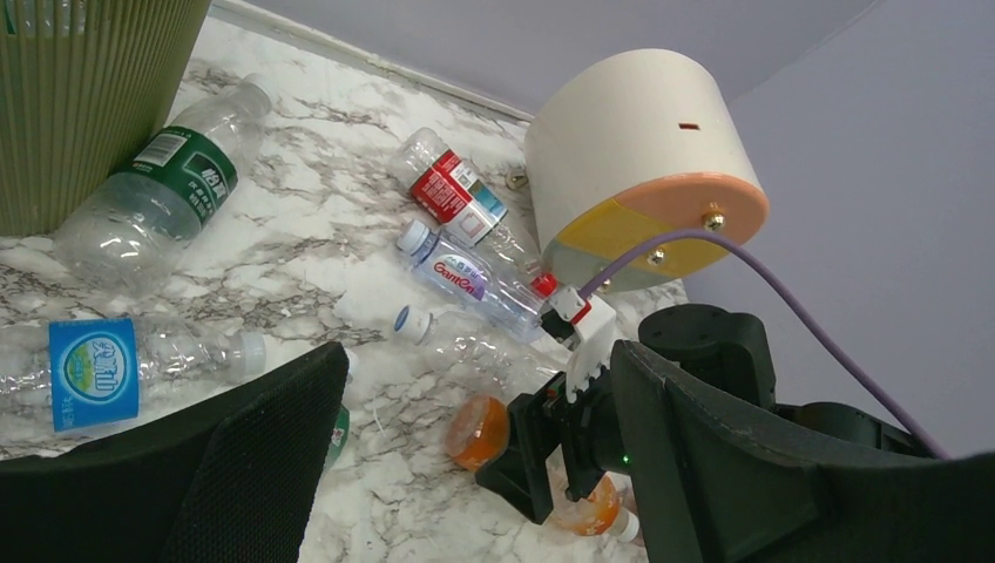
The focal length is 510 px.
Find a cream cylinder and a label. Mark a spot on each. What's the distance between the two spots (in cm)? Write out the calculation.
Cream cylinder: at (637, 163), depth: about 47.2 cm
Label: at (92, 345), depth: about 28.9 cm
Gap in the image plane: about 39.0 cm
Depth gap = 47.2 - 28.9 = 18.3 cm
Distance = sqrt(gap in the image plane^2 + depth gap^2) = sqrt(39.0^2 + 18.3^2) = 43.1 cm
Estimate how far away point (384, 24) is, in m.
0.586
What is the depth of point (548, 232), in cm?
54.8
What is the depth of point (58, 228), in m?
0.346
